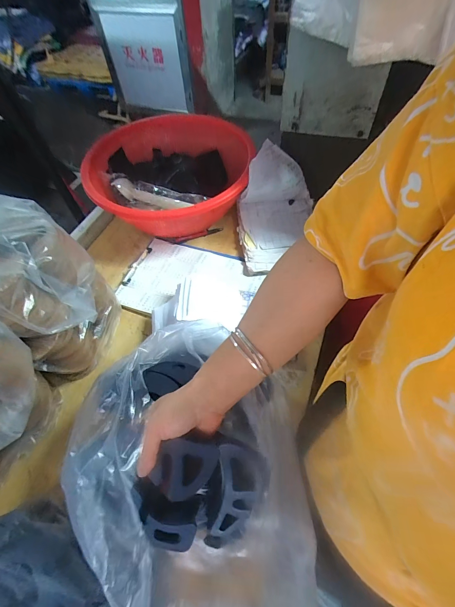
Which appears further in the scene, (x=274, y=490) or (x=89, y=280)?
(x=89, y=280)

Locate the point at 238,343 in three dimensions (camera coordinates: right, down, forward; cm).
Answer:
(1.1, 4.0, 29.0)

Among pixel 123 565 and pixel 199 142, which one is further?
pixel 199 142

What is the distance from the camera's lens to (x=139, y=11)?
199.4cm

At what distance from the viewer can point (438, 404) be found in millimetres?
156

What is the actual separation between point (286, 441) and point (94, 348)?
370 mm

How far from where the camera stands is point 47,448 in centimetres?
48.2

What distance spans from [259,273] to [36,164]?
98.0 cm

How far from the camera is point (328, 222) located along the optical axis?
0.850ft

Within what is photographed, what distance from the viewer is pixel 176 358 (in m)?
0.364

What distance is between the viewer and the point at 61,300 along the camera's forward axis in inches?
18.46

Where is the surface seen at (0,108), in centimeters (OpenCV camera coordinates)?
(-71.0, -61.1, 90.4)

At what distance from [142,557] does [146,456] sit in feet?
0.253

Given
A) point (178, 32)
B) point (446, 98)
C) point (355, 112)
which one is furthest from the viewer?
point (178, 32)

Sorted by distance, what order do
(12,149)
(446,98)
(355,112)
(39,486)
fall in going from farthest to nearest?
(12,149) → (355,112) → (39,486) → (446,98)

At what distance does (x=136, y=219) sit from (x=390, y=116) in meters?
0.560

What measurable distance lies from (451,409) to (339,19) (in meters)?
0.627

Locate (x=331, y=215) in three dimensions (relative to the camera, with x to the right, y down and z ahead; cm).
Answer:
(9.3, -7.9, 25.9)

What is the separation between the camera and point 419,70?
1.650ft

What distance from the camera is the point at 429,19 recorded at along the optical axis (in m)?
0.433

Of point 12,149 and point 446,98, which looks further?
point 12,149

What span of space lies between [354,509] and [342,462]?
3.9 cm

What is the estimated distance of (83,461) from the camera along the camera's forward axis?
302 mm
